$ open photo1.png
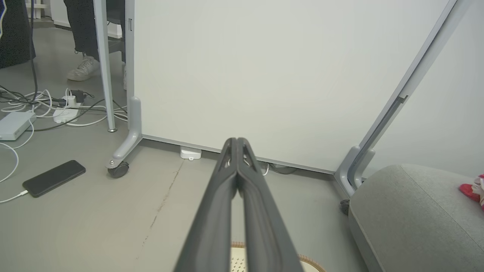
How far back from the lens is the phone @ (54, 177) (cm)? approx. 59.6 centimetres
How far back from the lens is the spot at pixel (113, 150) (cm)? approx. 78.2 centimetres
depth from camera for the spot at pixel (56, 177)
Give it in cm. approx. 59.9 centimetres
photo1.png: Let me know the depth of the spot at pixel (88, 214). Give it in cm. approx. 53.8 centimetres
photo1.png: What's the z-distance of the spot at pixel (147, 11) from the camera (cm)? approx. 57.0 centimetres
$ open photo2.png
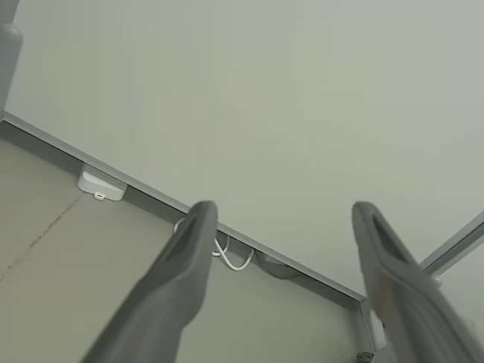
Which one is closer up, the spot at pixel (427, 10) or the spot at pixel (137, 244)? the spot at pixel (427, 10)
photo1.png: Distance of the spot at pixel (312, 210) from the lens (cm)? approx. 76.9 centimetres
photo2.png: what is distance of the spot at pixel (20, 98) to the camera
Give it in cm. approx. 74.6 centimetres
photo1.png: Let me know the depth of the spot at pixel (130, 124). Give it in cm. approx. 74.9 centimetres
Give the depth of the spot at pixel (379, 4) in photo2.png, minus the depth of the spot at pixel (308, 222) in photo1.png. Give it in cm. -13.7 centimetres
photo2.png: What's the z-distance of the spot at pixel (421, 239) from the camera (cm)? approx. 80.7 centimetres
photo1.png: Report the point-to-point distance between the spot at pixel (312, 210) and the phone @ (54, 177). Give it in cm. approx. 96.3 centimetres
